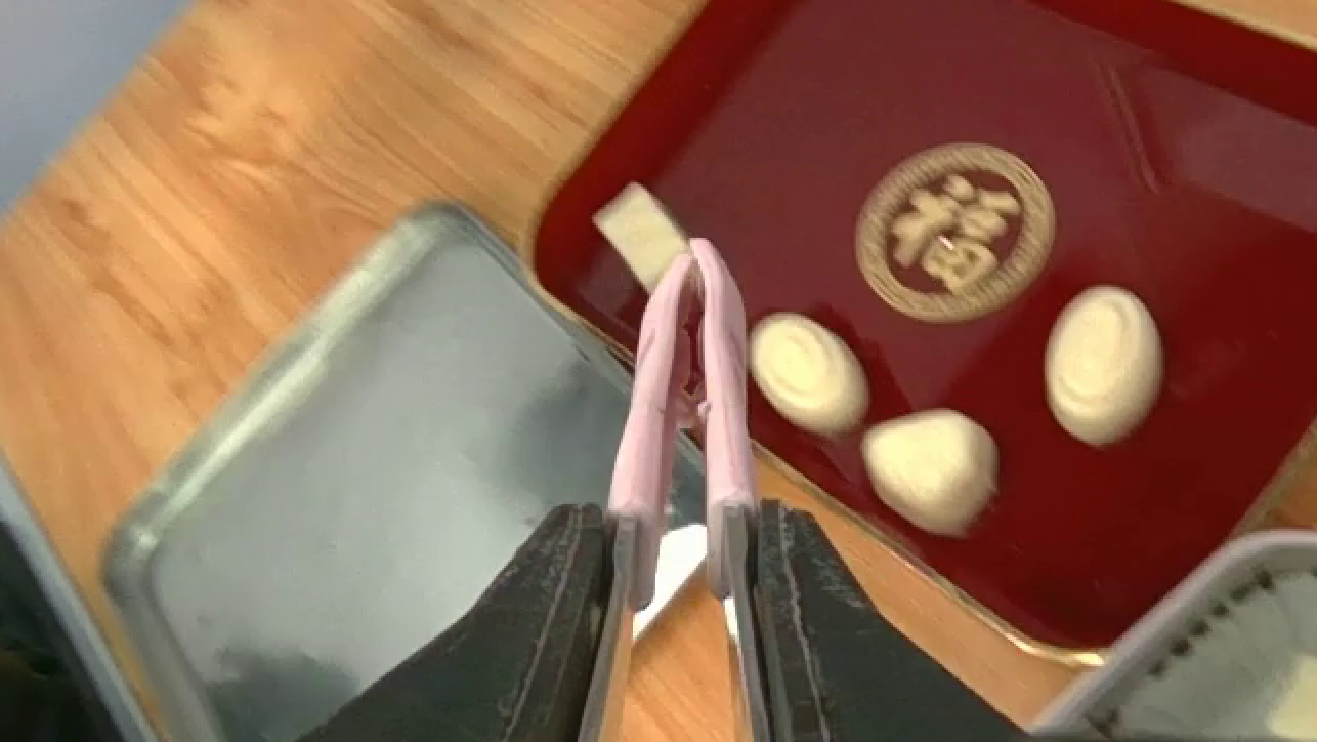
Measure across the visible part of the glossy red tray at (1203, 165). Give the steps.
Actual size ≈ 16.4 cm
Opposite edges: (818, 487), (1169, 0)
Apparent size = √((1169 - 818)² + (487 - 0)²) = 600 px
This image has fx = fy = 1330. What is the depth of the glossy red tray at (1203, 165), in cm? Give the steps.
Distance = focal length × actual size / apparent size = 1330 × 16.4 / 600 = 36.4 cm
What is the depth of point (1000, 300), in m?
0.362
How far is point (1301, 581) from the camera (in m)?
0.272
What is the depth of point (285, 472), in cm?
46.0
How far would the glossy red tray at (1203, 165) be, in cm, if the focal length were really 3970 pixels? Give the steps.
Distance = focal length × actual size / apparent size = 3970 × 16.4 / 600 = 108.5 cm
